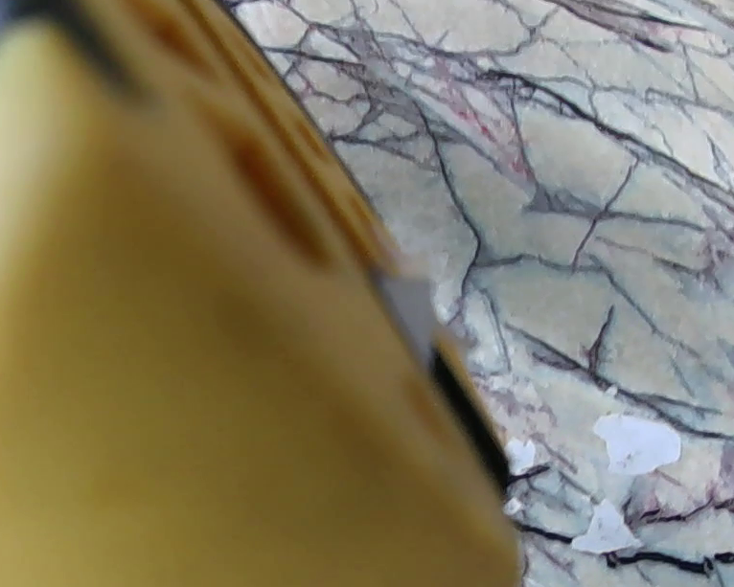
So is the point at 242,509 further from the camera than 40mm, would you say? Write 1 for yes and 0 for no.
0
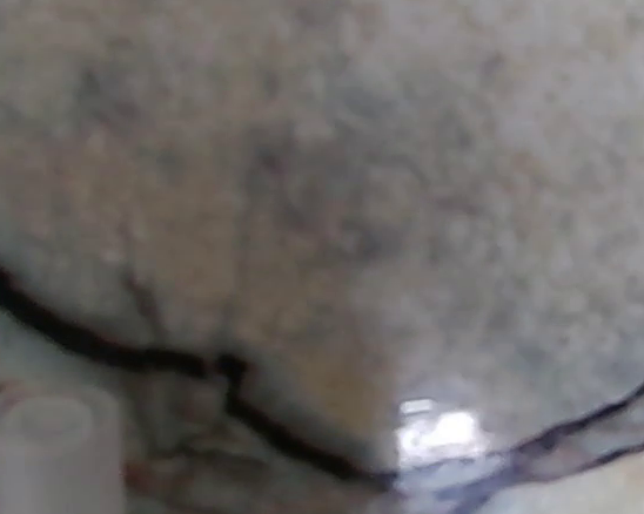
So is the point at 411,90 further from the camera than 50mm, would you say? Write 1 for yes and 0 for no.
1
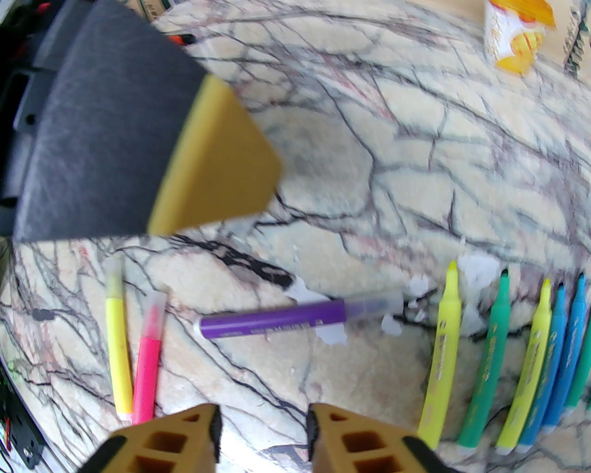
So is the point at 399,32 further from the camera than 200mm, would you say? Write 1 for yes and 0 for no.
1
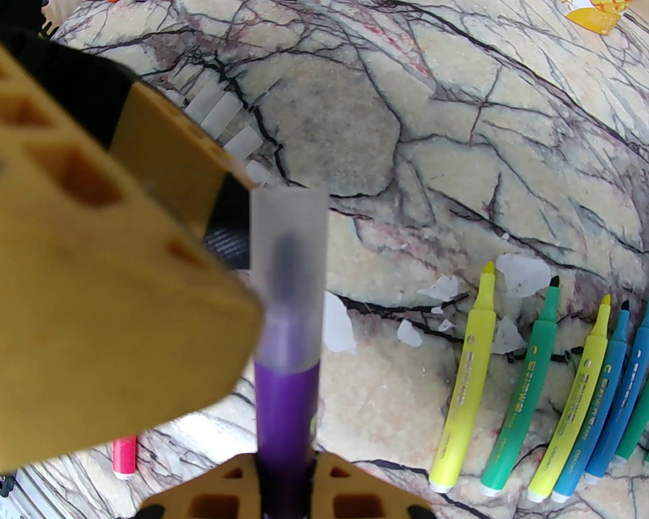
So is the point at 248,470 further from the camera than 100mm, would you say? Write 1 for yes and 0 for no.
0
